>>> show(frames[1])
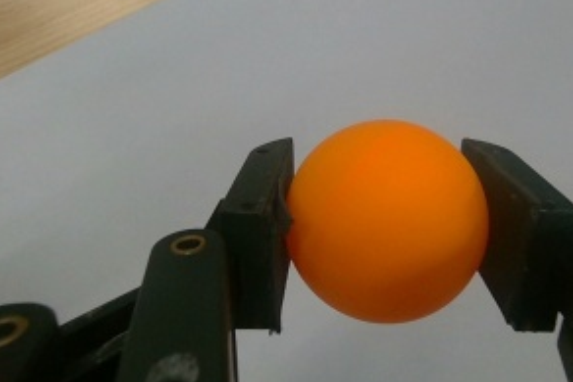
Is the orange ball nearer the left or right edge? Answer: right
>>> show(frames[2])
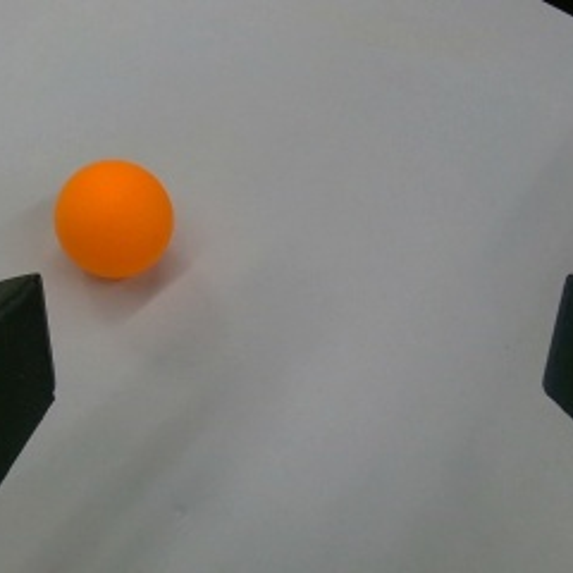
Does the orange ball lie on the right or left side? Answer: left
